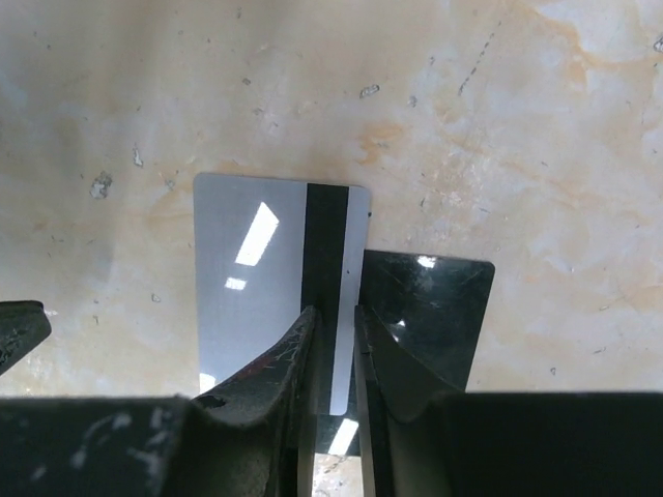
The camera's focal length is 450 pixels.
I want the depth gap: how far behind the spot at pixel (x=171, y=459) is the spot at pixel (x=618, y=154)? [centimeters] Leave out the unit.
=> 10.0
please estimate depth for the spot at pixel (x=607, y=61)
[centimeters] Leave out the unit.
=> 12.4
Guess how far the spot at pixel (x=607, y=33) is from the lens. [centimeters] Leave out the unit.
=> 12.1
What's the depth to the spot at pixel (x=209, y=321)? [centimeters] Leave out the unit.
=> 15.4
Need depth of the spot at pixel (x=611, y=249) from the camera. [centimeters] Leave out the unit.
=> 14.3
